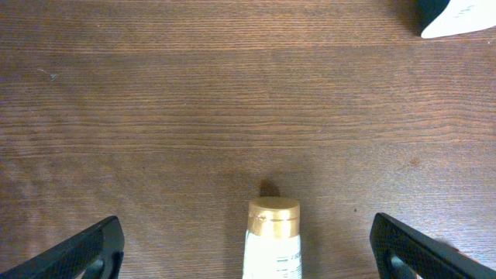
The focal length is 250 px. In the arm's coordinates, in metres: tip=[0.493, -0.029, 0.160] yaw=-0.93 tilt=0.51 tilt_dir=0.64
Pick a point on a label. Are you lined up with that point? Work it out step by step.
Label: pixel (273, 255)
Where the gripper would land: (247, 181)
Error right in the image ~ 0.023 m
Error up in the image ~ -0.058 m
Image right, in the arm's axes = (cos(yaw), sin(yaw)) = (cos(-0.93), sin(-0.93)) = (0.598, -0.802)
Image up, in the arm's axes = (-sin(yaw), cos(yaw)) = (0.802, 0.598)
Move = error right * image right + error up * image up = 0.023 * (0.598, -0.802) + (-0.058) * (0.802, 0.598) = (-0.033, -0.053) m
Goal = tip + move = (0.493, -0.029) + (-0.033, -0.053) = (0.460, -0.082) m
Length of the move = sqrt((-0.033)**2 + (-0.053)**2) = 0.062 m
Lined up (within 0.02 m)? 0.062 >= 0.02, so no
